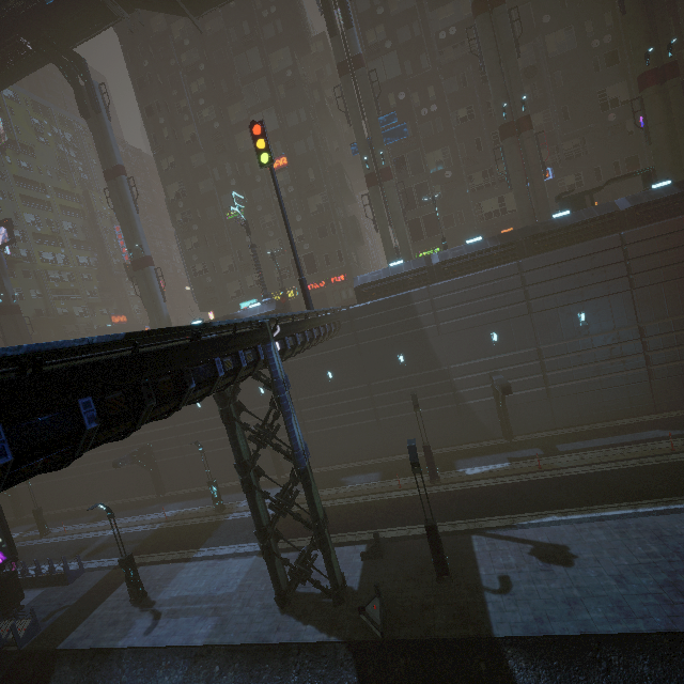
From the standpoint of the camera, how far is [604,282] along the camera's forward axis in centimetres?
2205

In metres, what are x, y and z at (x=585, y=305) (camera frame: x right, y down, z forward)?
(15.96, -2.42, 22.45)

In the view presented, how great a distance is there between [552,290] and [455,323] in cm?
639

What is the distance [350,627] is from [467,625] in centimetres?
430

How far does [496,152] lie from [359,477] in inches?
1238

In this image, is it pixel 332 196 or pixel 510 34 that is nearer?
pixel 510 34

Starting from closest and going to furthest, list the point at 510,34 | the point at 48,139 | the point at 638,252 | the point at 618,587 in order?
the point at 618,587 → the point at 638,252 → the point at 510,34 → the point at 48,139

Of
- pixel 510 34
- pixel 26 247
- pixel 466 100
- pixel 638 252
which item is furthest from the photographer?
pixel 26 247

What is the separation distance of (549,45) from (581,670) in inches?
1682

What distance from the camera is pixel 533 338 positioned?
23375 millimetres

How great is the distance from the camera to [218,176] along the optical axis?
1457 inches

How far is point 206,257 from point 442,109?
93.2 feet

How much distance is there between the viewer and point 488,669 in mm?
10914

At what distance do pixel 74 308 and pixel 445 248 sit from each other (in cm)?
6051

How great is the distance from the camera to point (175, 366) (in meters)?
8.58

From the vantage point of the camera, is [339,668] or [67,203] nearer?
[339,668]

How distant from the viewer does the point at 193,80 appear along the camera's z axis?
36.1 meters

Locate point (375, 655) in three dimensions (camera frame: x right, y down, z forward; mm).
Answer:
(1184, 11035, 12031)

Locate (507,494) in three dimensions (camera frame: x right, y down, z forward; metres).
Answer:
(8.80, 8.12, 18.23)

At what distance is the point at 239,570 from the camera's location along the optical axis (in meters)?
17.9

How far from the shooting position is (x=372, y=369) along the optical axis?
26062mm

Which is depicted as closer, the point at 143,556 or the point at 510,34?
the point at 143,556

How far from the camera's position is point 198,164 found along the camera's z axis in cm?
3888
